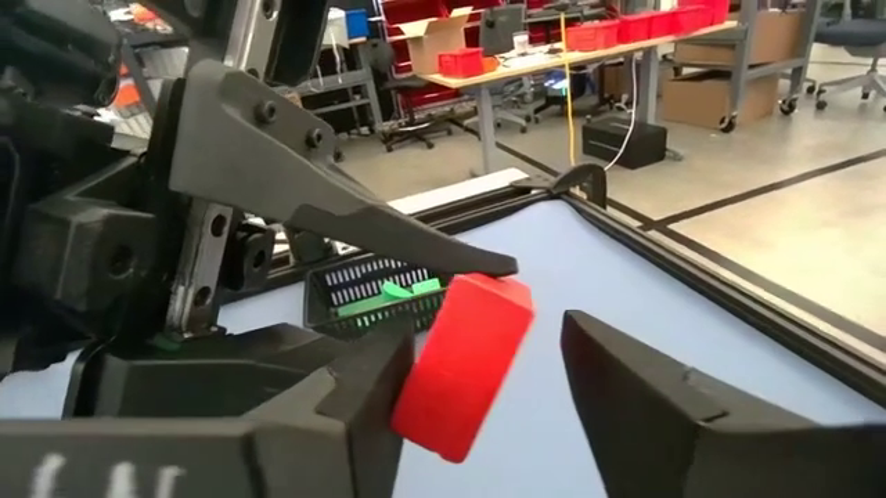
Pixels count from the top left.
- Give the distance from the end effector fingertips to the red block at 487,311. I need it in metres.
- 0.023 m in a straight line.
